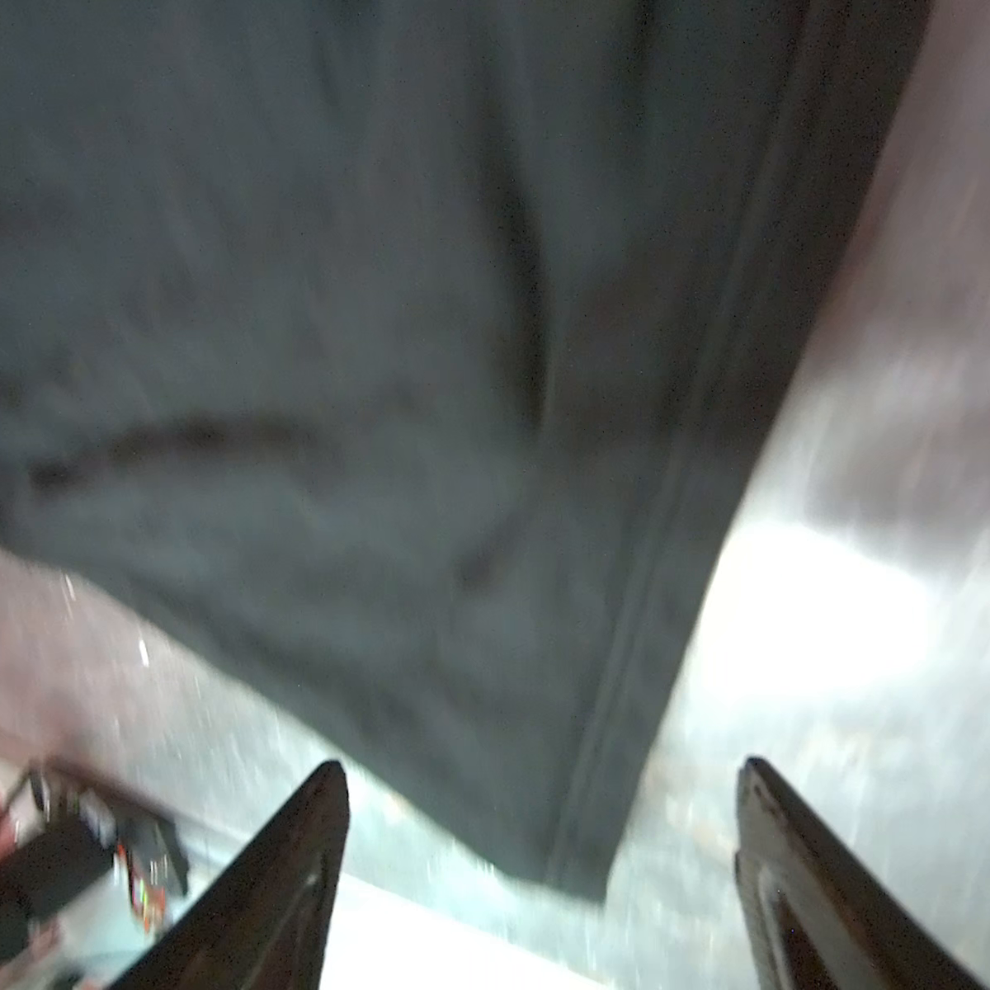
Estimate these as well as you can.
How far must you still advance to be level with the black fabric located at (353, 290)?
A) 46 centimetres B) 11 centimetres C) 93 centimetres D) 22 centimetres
B
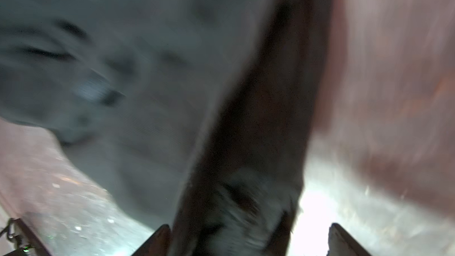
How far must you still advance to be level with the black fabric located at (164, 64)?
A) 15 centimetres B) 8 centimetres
B
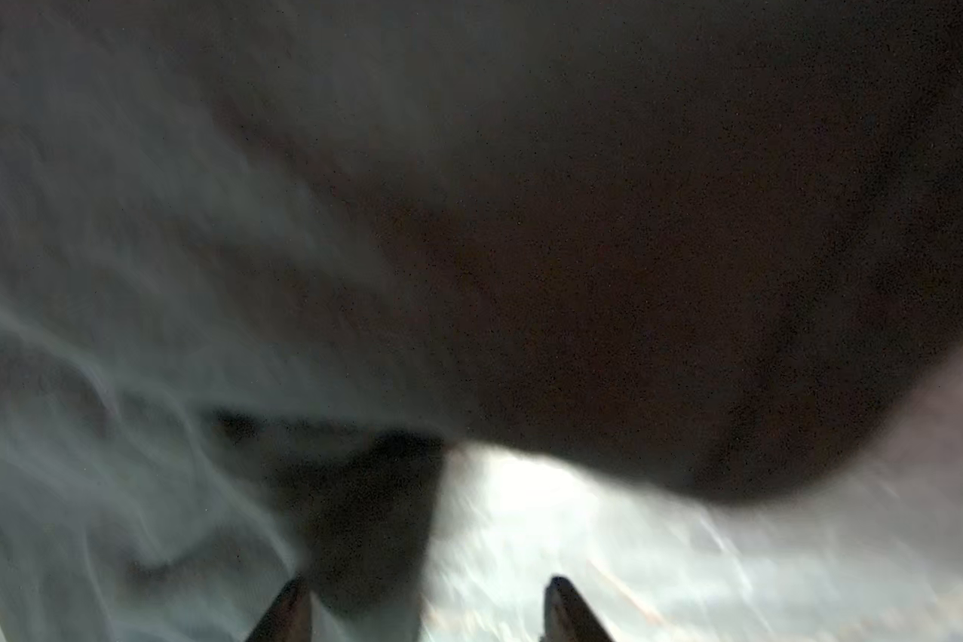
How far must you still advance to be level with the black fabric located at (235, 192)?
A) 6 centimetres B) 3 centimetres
B
